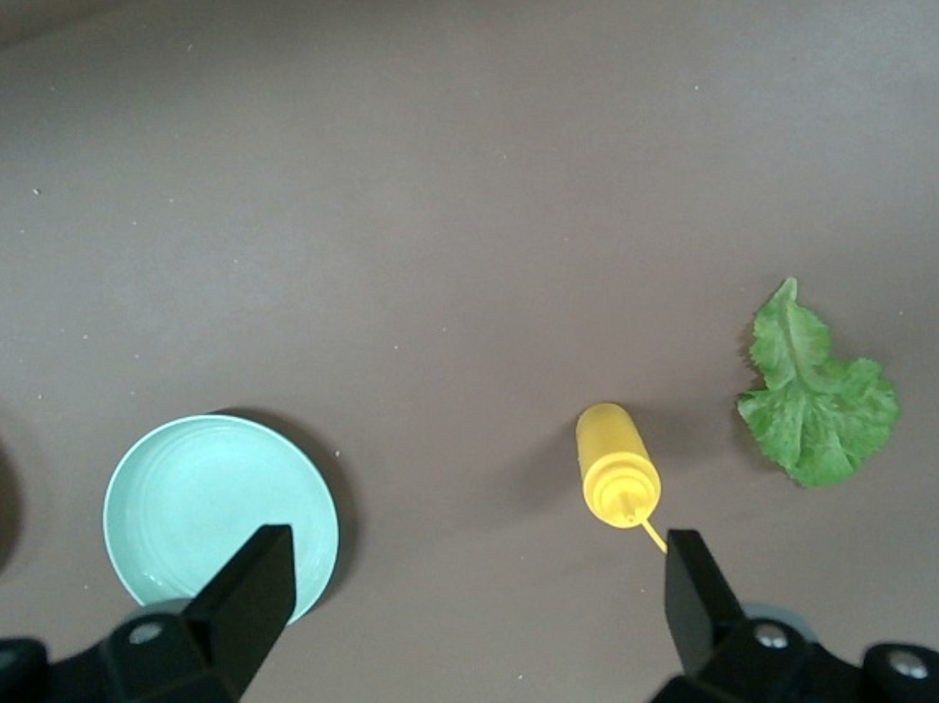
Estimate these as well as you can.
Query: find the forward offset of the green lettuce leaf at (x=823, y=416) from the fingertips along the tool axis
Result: About 33.9 centimeters, forward only.
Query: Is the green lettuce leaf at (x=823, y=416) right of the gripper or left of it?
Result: The green lettuce leaf at (x=823, y=416)? right.
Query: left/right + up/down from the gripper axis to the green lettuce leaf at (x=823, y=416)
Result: It's 25.3 centimeters right and 6.3 centimeters down.
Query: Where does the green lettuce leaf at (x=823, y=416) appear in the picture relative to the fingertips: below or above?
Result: The green lettuce leaf at (x=823, y=416) appears above the fingertips in the picture.
